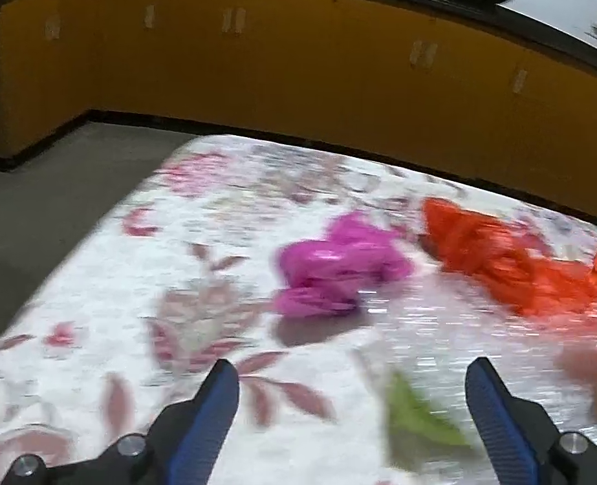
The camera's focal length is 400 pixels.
Operator: What's the as-the-crow-flies distance from point x=182, y=369 to point x=242, y=19? Measure in mm. Digits only.
Robot: 1566
Operator: Can you measure point x=73, y=427 to point x=116, y=382? Measure in mm. Digits only.
Robot: 36
Operator: Could you check which is nearer to the camera, point x=516, y=440 or point x=73, y=427?
Robot: point x=516, y=440
Operator: closest to cam between point x=242, y=19 and point x=147, y=118?
Robot: point x=242, y=19
